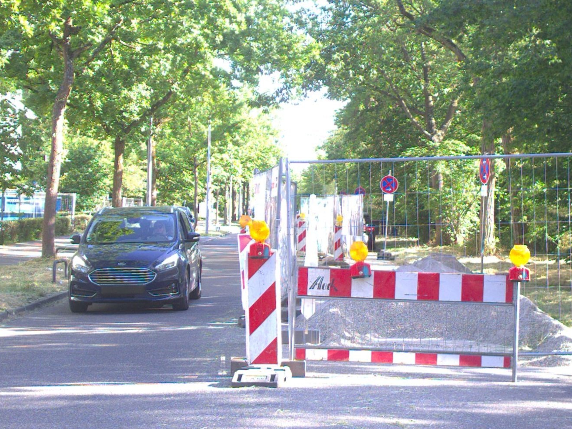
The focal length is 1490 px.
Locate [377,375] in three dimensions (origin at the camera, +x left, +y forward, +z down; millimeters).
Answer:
(-855, 13961, 1495)

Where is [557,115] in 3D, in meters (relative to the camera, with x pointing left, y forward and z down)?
(-4.99, 27.39, -1.80)

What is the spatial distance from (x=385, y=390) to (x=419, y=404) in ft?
3.41

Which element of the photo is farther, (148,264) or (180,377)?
(148,264)

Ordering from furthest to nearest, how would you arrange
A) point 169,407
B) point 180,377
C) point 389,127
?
1. point 389,127
2. point 180,377
3. point 169,407

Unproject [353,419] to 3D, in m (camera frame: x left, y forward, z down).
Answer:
(-0.50, 11.00, 1.50)

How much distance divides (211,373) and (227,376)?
1.31ft

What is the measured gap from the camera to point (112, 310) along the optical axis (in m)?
23.2

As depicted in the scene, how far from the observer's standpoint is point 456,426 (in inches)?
426

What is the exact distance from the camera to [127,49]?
3739cm

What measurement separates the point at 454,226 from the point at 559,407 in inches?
1612

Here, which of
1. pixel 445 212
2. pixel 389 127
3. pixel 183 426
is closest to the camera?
pixel 183 426

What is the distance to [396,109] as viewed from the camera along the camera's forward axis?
64.5 metres

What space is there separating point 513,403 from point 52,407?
3.76 meters

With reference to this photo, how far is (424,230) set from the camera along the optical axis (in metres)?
62.5

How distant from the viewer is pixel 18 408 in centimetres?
1194

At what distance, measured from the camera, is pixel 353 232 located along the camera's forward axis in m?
42.1

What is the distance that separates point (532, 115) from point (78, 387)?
15633 millimetres

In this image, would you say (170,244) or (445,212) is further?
(445,212)

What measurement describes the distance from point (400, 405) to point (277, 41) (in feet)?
115

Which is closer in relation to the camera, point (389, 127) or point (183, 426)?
point (183, 426)

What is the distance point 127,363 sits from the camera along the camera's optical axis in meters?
15.3

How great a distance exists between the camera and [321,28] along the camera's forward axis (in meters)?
54.0
